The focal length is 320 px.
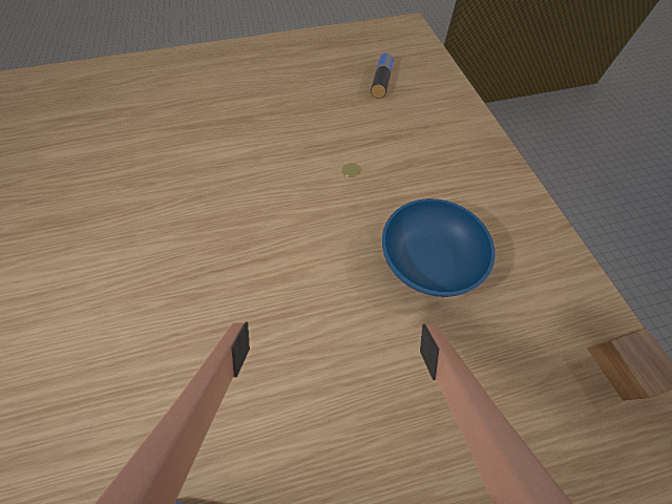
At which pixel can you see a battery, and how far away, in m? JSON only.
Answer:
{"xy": [382, 76], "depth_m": 0.420}

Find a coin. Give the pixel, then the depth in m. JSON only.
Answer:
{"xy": [351, 170], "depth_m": 0.367}

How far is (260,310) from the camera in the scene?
0.291 metres

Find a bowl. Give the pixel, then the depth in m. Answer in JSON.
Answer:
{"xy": [438, 247], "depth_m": 0.316}

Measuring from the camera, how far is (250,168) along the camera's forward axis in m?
0.373

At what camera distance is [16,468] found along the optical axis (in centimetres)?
23.4

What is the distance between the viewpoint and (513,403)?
0.828 ft

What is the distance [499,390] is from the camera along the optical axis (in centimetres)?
25.7

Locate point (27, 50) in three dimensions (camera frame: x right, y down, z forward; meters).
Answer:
(-1.561, -1.018, 1.617)

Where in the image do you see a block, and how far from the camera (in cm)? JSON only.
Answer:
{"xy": [634, 364], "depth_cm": 24.0}

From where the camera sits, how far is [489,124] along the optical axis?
15.95 inches

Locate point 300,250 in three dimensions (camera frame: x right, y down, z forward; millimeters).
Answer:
(-35, -2, 320)

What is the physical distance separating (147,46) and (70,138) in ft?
5.404

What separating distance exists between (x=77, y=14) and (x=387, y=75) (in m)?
2.311

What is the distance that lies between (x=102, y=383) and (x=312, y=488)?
7.41 inches

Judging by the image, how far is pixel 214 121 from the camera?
16.23 inches

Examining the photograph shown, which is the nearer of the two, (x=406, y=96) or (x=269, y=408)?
(x=269, y=408)

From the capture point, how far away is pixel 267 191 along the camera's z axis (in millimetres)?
356

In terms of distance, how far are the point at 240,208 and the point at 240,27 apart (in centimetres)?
182.4

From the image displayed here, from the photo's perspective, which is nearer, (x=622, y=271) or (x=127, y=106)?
(x=127, y=106)

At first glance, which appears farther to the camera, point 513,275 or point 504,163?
point 504,163
